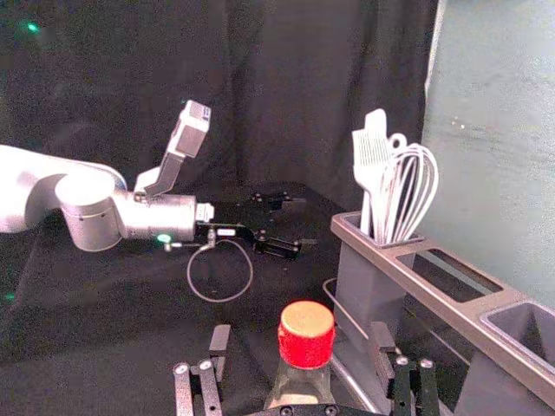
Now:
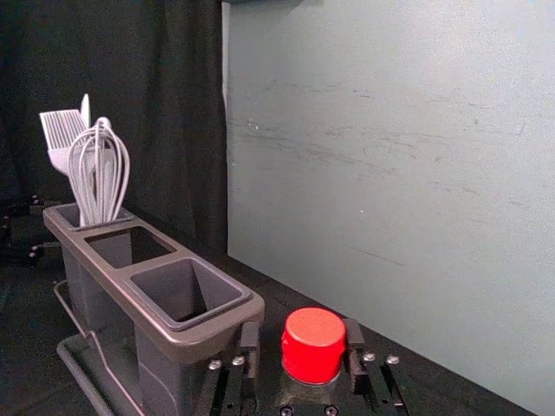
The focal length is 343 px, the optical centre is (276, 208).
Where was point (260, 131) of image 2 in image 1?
[466, 130]
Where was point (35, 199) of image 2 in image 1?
[285, 195]
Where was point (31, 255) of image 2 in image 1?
[295, 249]
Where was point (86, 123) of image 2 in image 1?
[386, 140]
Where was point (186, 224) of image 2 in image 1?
hidden
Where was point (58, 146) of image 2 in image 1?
[365, 162]
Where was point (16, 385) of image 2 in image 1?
hidden
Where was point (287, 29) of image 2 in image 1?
[528, 13]
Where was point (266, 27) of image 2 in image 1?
[496, 12]
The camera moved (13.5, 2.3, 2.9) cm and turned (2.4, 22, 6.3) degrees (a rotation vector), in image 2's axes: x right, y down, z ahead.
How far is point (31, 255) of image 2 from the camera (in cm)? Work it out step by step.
Same point in image 1: (295, 249)
Lens distortion: small
With the camera's turn undone = (295, 249) rotated by (-2.4, -22, -6.3) degrees = (165, 271)
Shift in x = 165 − 31 = 134 px
Pixels from centre = 165 − 276 = -111 px
Depth = (focal length × move right − pixels from centre × move ahead) / shift = (343 × 13.5 − (-111) × 2.9) / 134 = (4630.5 − (-321.9)) / 134 = 4952.4 / 134 = 37.0 cm
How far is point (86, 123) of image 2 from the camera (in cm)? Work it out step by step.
Same point in image 1: (386, 140)
Lens distortion: small
With the camera's turn undone = (386, 140) rotated by (-2.4, -22, -6.3) degrees = (244, 153)
Shift in x = 244 − 86 = 158 px
Pixels from centre = 244 − 276 = -32 px
Depth = (focal length × move right − pixels from centre × move ahead) / shift = (343 × 13.5 − (-32) × 2.9) / 158 = (4630.5 − (-92.8)) / 158 = 4723.3 / 158 = 29.9 cm
